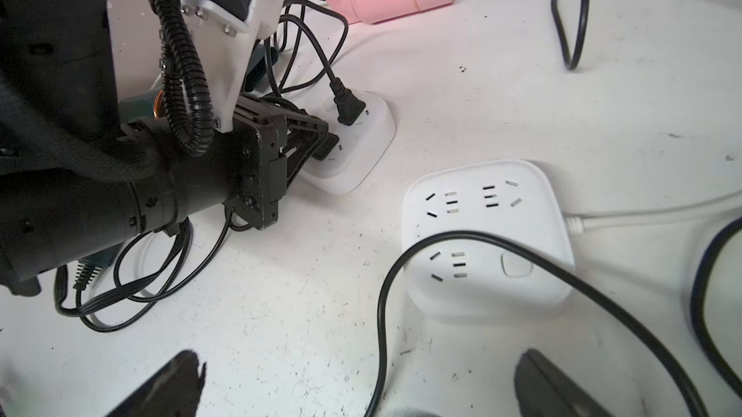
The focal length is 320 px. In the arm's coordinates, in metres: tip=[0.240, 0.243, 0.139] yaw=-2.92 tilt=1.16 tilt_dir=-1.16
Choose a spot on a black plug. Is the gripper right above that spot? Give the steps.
Black plug: pixel (349, 105)
Going straight down, the gripper lands at: (446, 408)
Gap right in the image ≈ -0.045 m
Gap up in the image ≈ 0.217 m
Image right, in the arm's axes = (cos(yaw), sin(yaw)) = (cos(-2.92), sin(-2.92)) = (-0.976, -0.220)
Image up, in the arm's axes = (-sin(yaw), cos(yaw)) = (0.220, -0.976)
Move = gap right × image right + gap up × image up = -0.045 × (-0.976, -0.220) + 0.217 × (0.220, -0.976) = (0.092, -0.202) m
New position = tip + move = (0.240, 0.243) + (0.092, -0.202) = (0.332, 0.041) m
Distance to move = √(0.092² + (-0.202)²) = 0.222 m
Lined up (within 0.02 m)? 0.222 ≥ 0.02, so no
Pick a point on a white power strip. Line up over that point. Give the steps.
White power strip: pixel (337, 174)
Going straight down, the gripper lands at: (446, 408)
Gap right in the image ≈ -0.063 m
Gap up in the image ≈ 0.159 m
Image right, in the arm's axes = (cos(yaw), sin(yaw)) = (cos(-2.92), sin(-2.92)) = (-0.976, -0.220)
Image up, in the arm's axes = (-sin(yaw), cos(yaw)) = (0.220, -0.976)
Move = gap right × image right + gap up × image up = -0.063 × (-0.976, -0.220) + 0.159 × (0.220, -0.976) = (0.096, -0.141) m
New position = tip + move = (0.240, 0.243) + (0.096, -0.141) = (0.336, 0.102) m
Distance to move = √(0.096² + (-0.141)²) = 0.171 m
Lined up already (within 0.02 m)? 0.171 ≥ 0.02, so no
